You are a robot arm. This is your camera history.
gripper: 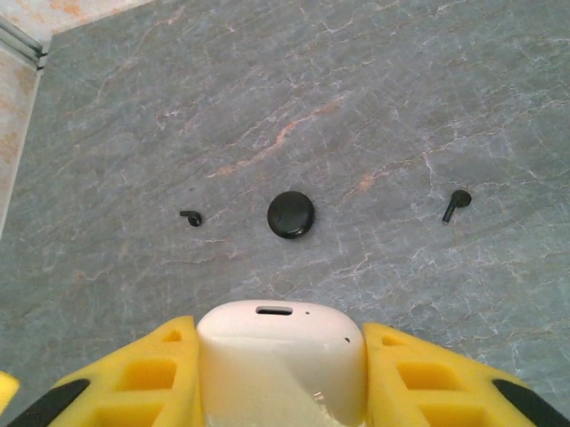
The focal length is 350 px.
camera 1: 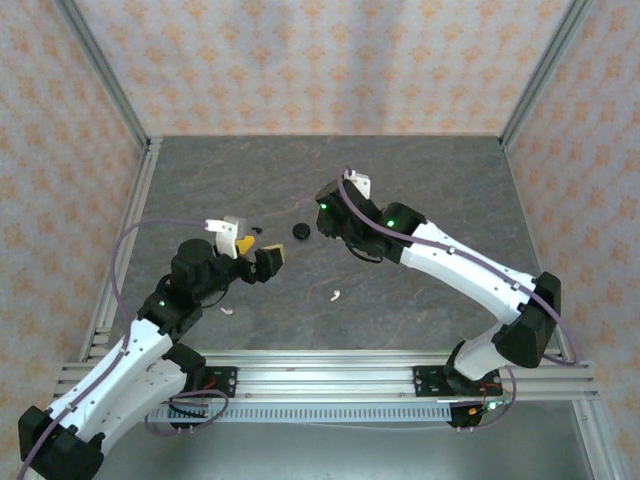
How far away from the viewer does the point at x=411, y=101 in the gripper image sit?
0.354 meters
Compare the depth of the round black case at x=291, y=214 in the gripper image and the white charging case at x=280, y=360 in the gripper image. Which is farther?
the round black case
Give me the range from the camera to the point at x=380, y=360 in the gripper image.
0.070 meters
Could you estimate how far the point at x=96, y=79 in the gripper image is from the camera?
0.544 meters
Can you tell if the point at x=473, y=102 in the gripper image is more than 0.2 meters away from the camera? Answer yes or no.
yes
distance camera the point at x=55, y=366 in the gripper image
0.421 meters
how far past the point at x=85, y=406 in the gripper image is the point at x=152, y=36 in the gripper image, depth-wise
0.468 meters
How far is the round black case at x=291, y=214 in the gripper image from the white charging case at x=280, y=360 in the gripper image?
0.269 meters
